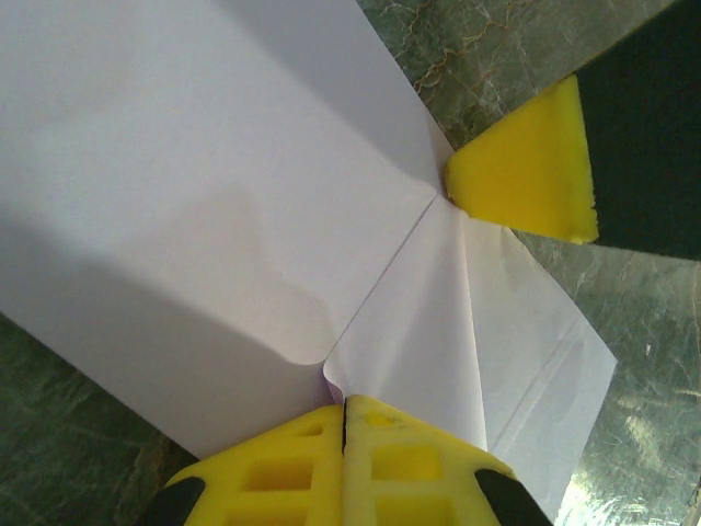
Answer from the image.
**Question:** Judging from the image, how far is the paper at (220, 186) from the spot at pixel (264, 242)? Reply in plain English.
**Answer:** A string stretched from the paper at (220, 186) to the spot at pixel (264, 242) would measure 1.4 centimeters.

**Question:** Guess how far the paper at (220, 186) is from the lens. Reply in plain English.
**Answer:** The z-distance from the camera to the paper at (220, 186) is 8.5 centimeters.

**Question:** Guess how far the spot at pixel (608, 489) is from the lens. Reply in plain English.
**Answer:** The depth of the spot at pixel (608, 489) is 15.5 centimeters.

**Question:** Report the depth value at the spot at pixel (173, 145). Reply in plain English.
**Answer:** The spot at pixel (173, 145) sits 8.0 centimeters from the camera.

